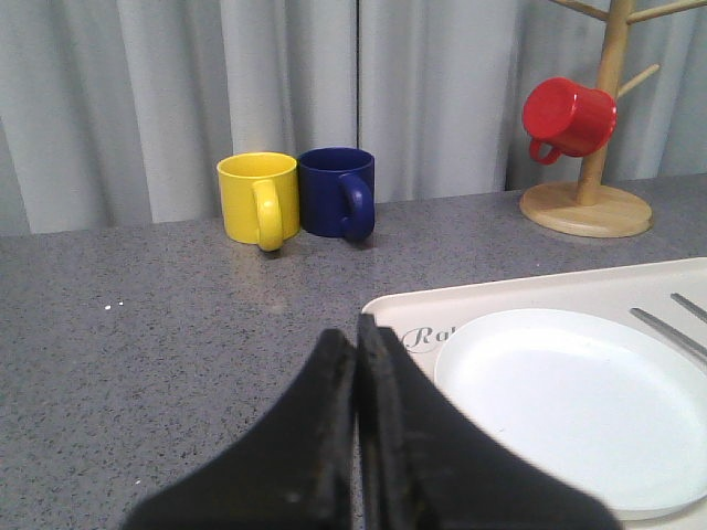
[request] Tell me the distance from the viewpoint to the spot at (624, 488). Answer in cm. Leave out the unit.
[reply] 31.4
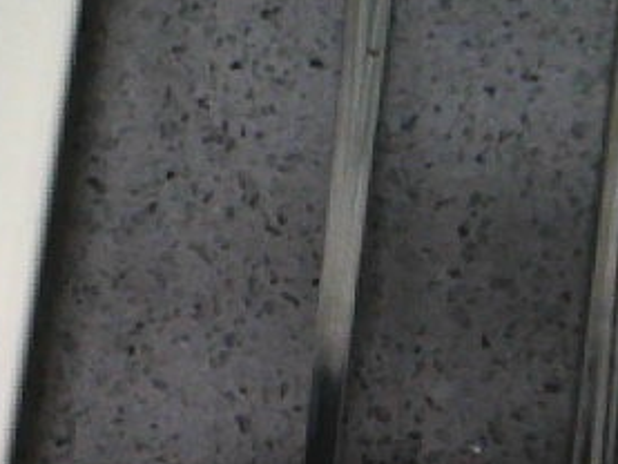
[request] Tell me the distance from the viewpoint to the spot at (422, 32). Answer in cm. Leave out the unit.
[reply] 22.3
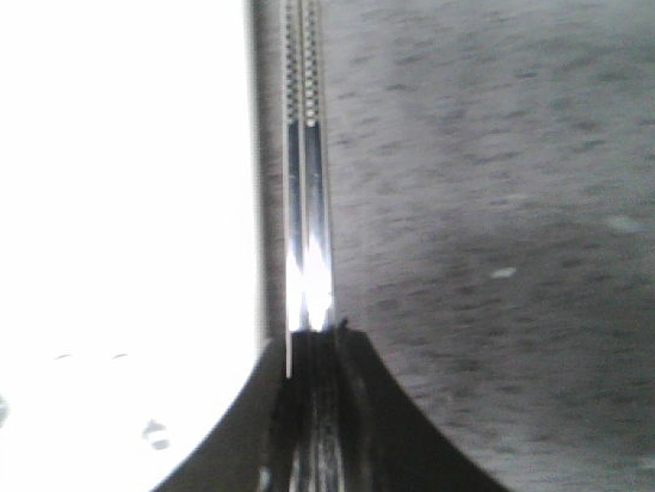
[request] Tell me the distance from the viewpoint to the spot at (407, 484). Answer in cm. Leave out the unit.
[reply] 6.8
